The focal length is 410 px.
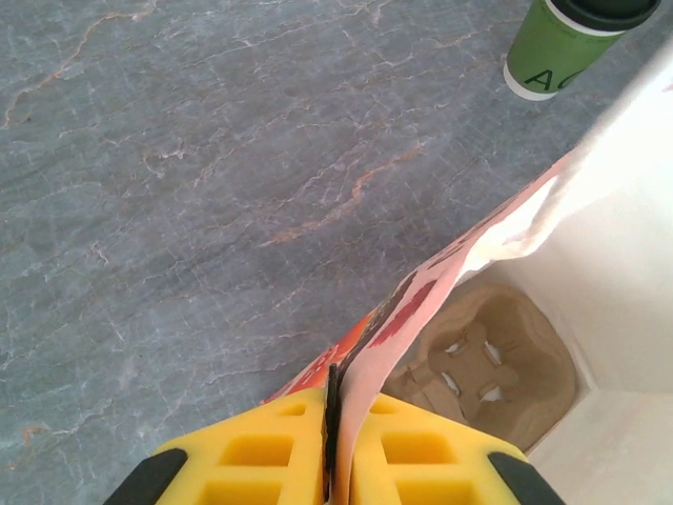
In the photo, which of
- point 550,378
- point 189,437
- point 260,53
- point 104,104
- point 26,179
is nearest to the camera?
point 189,437

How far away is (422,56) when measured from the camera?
0.419 meters

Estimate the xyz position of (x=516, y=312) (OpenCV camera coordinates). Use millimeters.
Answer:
(131, 42, 291)

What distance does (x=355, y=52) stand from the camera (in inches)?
16.39

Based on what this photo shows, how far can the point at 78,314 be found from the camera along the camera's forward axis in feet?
1.079

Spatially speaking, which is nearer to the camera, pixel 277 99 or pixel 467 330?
pixel 467 330

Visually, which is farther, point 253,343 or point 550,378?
point 253,343

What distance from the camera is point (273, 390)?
32.1 centimetres

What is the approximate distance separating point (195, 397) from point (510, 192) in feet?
1.064

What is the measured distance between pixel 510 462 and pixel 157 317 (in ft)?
1.045

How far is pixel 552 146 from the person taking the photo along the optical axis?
397mm

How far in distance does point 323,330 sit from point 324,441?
10.53 inches

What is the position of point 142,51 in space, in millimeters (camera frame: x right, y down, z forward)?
(-186, -199, 403)

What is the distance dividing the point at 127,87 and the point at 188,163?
0.102 m

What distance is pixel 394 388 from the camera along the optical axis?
294 millimetres

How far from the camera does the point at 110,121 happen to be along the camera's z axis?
379 mm

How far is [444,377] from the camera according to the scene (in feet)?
0.989
